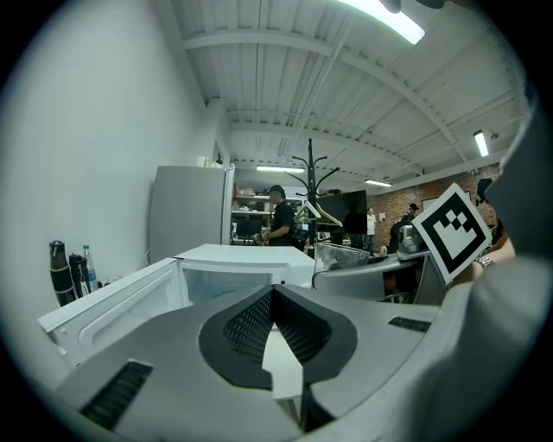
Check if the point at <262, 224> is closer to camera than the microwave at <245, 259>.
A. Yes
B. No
B. No
